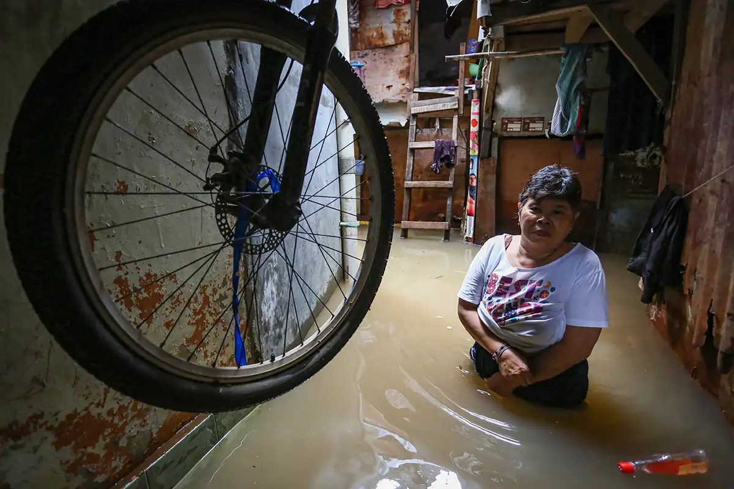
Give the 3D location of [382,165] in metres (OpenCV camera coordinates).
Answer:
(0.04, -0.19, 0.92)

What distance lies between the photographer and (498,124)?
12.6ft

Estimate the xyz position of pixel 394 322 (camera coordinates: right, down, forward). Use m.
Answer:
(0.14, 0.41, 1.99)

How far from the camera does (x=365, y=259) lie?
96 centimetres

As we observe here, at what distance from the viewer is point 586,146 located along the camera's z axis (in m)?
3.57

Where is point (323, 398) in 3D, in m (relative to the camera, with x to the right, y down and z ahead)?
(-0.15, 0.54, 1.31)

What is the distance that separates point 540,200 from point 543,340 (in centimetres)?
46

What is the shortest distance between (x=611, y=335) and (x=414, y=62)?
14.0 ft

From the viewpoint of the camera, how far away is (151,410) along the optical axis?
90 centimetres

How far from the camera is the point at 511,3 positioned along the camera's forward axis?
7.58ft

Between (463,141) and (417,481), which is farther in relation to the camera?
(463,141)

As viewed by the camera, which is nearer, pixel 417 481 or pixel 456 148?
pixel 417 481

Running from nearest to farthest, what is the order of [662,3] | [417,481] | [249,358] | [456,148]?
[417,481]
[249,358]
[662,3]
[456,148]

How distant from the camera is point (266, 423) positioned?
1169 millimetres

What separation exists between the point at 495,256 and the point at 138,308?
114cm

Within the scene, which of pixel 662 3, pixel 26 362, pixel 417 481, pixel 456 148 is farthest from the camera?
pixel 456 148

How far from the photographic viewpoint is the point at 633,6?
2.19 m

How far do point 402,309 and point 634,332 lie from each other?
46.1 inches

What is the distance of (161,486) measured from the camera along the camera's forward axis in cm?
89

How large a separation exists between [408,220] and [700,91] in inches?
123

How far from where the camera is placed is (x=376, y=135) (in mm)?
886

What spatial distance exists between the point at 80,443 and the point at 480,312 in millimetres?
1192

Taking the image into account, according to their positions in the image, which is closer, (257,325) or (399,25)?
(257,325)
